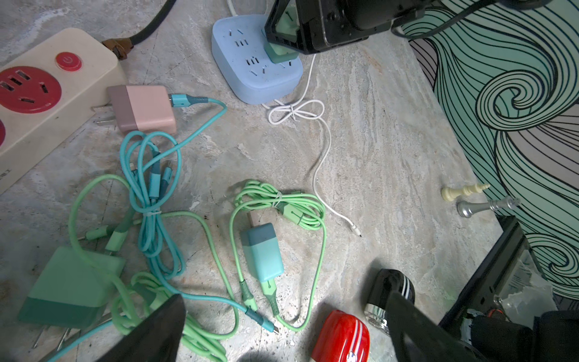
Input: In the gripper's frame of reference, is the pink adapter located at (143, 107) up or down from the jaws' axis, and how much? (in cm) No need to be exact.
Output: 6 centimeters up
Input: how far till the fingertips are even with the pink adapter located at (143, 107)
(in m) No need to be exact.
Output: 0.13 meters
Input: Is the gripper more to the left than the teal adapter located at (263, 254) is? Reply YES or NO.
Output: NO
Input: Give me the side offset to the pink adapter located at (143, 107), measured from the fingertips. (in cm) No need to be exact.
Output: 13 centimeters left
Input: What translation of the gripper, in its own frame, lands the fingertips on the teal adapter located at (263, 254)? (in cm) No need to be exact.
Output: 2 centimeters left / 5 centimeters down / 7 centimeters forward
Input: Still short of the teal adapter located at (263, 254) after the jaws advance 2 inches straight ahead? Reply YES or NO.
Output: YES
